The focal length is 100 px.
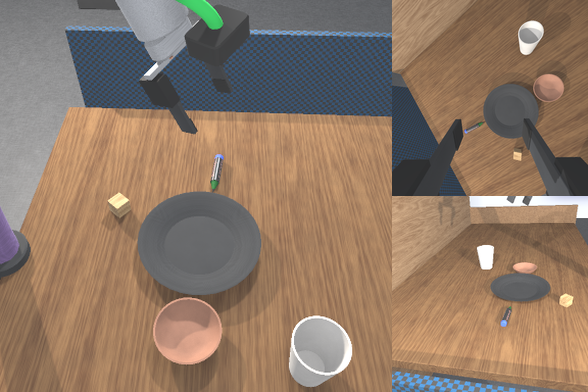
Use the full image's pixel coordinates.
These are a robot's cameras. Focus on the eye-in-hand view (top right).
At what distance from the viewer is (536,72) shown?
0.389 meters

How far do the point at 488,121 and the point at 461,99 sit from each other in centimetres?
16.8

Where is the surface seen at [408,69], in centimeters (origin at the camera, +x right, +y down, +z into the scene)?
(-44.1, -15.7, 54.6)

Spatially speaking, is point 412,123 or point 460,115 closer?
point 460,115

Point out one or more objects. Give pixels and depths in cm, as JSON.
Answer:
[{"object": "bowl", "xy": [548, 88], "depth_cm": 37.2}, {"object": "plate", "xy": [509, 110], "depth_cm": 40.6}, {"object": "block", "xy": [517, 154], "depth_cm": 37.0}, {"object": "cup", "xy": [529, 36], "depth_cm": 36.7}, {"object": "marker", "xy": [473, 127], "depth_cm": 42.8}]

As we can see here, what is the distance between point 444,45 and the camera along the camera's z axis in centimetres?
49.6

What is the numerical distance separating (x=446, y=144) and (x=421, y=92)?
556mm

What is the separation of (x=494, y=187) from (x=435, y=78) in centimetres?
57.3

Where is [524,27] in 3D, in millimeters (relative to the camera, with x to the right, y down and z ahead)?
(118, -240, 326)

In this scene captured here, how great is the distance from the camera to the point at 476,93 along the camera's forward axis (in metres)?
0.449

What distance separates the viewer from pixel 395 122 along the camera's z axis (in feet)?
1.680

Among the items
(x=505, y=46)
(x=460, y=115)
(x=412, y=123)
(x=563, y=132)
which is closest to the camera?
(x=563, y=132)

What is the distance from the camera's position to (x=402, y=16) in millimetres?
373

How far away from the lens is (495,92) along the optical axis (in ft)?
1.344

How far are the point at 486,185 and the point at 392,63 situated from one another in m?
0.727

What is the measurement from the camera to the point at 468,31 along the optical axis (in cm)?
46.7

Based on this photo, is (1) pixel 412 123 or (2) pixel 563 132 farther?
(1) pixel 412 123

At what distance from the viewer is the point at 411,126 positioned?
56.7 cm
